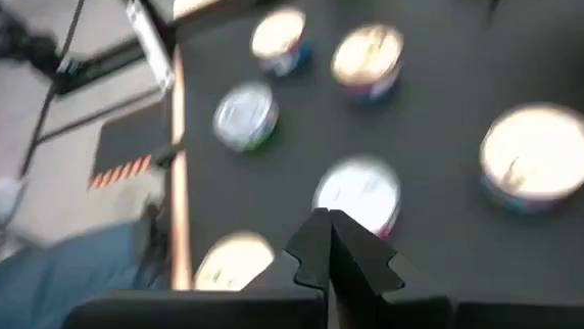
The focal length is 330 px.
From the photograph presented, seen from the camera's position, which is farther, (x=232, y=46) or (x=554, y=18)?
(x=232, y=46)

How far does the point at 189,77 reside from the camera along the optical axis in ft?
1.935

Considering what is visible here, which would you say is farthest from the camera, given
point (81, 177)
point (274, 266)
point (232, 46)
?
point (81, 177)

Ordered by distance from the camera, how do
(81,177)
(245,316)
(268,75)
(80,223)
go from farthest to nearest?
(81,177)
(80,223)
(268,75)
(245,316)

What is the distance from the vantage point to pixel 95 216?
1726mm

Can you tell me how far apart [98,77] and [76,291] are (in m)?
0.419

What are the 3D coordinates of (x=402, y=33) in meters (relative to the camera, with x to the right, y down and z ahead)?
(0.162, -0.192, 0.479)

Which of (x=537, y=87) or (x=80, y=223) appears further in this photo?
(x=80, y=223)

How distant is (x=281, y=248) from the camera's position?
37.5 cm

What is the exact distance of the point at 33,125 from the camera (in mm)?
2409

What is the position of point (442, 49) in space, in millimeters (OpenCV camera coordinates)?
(204, -155, 441)

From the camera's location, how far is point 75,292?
1.945 feet

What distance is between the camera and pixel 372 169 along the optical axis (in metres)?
0.349

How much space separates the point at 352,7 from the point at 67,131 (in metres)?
2.301

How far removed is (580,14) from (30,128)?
9.868ft

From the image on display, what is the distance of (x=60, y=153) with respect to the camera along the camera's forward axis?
2.110 metres

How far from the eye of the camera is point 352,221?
94 millimetres

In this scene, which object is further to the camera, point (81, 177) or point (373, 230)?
point (81, 177)

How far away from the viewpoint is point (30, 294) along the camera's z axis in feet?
2.015

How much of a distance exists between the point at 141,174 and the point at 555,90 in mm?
1776

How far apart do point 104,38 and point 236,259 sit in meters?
3.010

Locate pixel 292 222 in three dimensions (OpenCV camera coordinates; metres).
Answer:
(0.001, 0.068, 0.387)

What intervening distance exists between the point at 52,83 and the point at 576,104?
865mm
